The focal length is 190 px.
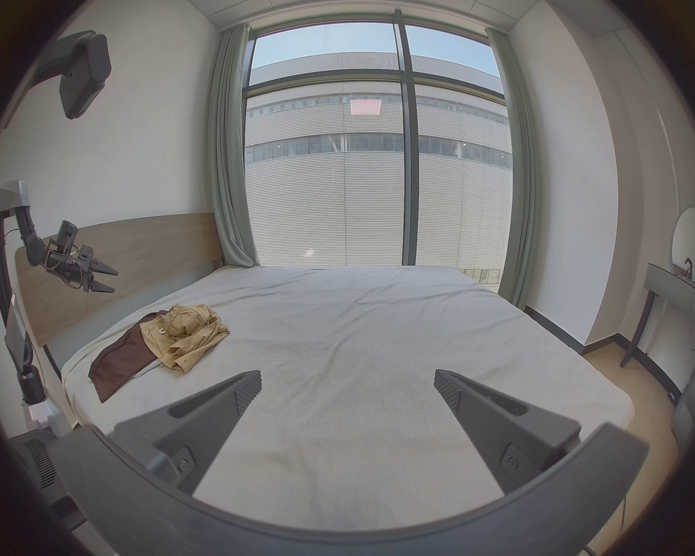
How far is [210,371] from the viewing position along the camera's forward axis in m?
0.410

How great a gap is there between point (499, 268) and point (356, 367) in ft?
5.774

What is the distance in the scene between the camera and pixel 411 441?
259mm

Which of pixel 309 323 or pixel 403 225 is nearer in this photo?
pixel 309 323

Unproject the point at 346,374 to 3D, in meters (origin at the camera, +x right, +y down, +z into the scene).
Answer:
(0.001, 0.236, 0.431)

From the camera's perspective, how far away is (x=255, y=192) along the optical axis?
4.669 ft

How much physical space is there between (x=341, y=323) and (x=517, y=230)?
1.639 m

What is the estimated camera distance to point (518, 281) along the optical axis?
4.240 feet

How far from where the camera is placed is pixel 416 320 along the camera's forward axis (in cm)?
66.3

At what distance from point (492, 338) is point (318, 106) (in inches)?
75.96

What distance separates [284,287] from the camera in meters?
1.016

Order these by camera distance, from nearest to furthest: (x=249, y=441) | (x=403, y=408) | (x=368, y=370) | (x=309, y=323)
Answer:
(x=249, y=441), (x=403, y=408), (x=368, y=370), (x=309, y=323)

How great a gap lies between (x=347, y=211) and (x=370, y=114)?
2.848 ft

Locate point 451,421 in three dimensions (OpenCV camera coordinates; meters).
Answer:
(0.204, 0.279, 0.280)

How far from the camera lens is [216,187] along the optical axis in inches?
48.18

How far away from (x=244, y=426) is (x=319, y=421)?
153 millimetres

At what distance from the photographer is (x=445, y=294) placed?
893 mm

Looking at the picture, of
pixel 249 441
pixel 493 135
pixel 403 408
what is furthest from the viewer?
pixel 493 135

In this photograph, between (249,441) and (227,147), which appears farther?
(227,147)

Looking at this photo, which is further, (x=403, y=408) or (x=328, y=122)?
(x=328, y=122)

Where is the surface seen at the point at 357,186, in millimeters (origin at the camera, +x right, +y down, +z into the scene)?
(91, -743, 1434)

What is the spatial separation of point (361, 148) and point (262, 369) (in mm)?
1610

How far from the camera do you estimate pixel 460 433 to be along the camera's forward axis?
9.94 inches
